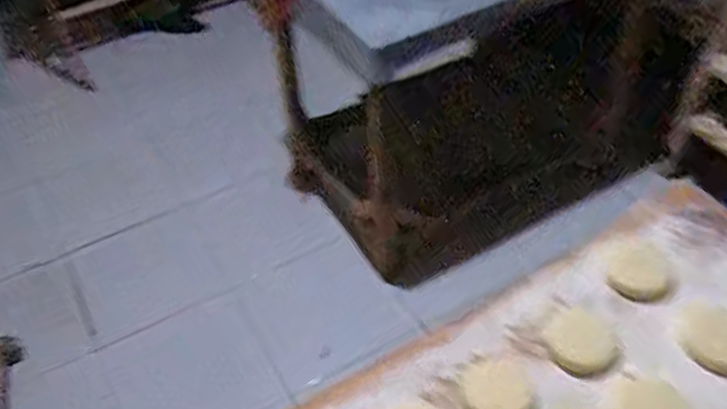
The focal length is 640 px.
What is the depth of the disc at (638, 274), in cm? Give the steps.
Opposite edges: (605, 270), (671, 270)
Actual size ≈ 6.4 cm
Size in pixels = 671 - 605 = 66 px
Depth = focal length * actual size / size in pixels = 640 * 6.4 / 66 = 62.1 cm
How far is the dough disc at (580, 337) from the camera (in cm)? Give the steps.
Opposite edges: (552, 314), (609, 368)
Actual size ≈ 7.1 cm
Size in pixels = sqrt((609 - 552)^2 + (368 - 314)^2) = 79 px
Depth = focal length * actual size / size in pixels = 640 * 7.1 / 79 = 57.5 cm
